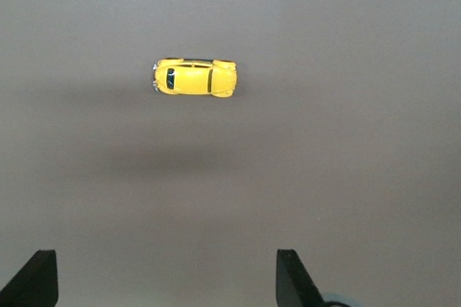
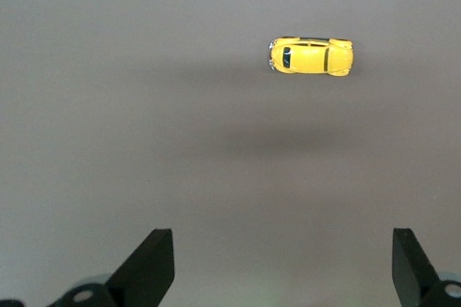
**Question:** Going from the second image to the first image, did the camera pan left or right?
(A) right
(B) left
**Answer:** A

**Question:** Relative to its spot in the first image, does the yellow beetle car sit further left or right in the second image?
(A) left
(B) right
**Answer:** B

